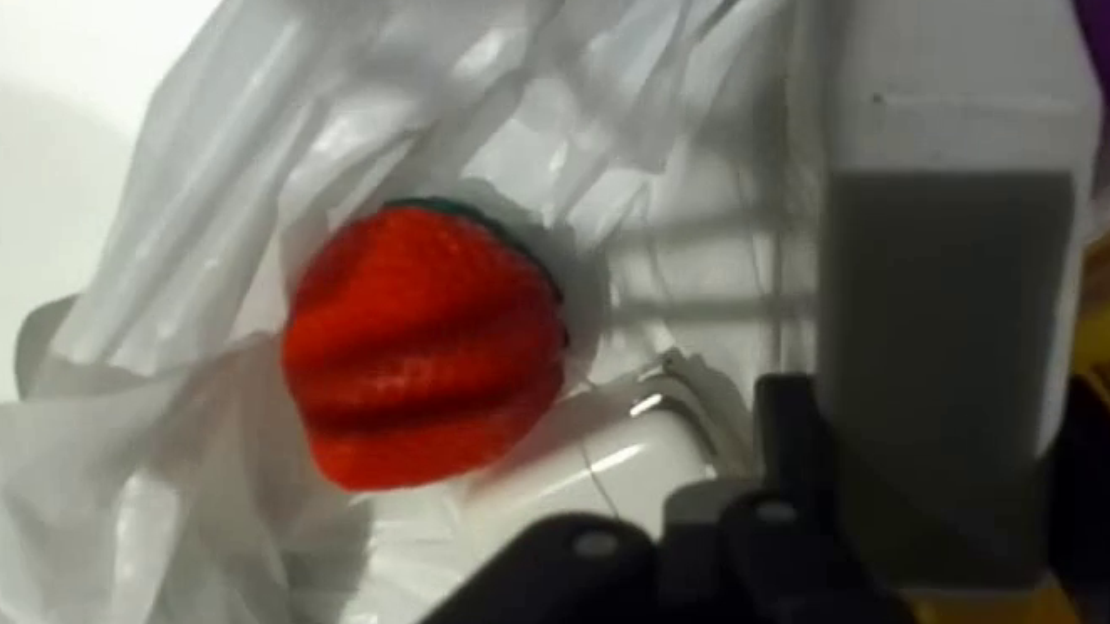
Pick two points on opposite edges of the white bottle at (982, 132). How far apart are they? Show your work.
True size ≈ 3.0 cm
Opposite edges: (824, 135), (1099, 131)
Size in pixels = √((1099 − 824)² + (135 − 131)²) = 275 px
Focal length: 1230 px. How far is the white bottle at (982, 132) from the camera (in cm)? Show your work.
Distance from the camera = focal length × true size ÷ size in pixels = 1230 × 3.0 ÷ 275 = 13.4 cm
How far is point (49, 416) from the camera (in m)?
0.162
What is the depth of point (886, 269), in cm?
13.6
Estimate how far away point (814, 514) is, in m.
0.127
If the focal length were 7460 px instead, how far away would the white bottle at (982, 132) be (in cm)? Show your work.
Distance from the camera = focal length × true size ÷ size in pixels = 7460 × 3.0 ÷ 275 = 81.4 cm
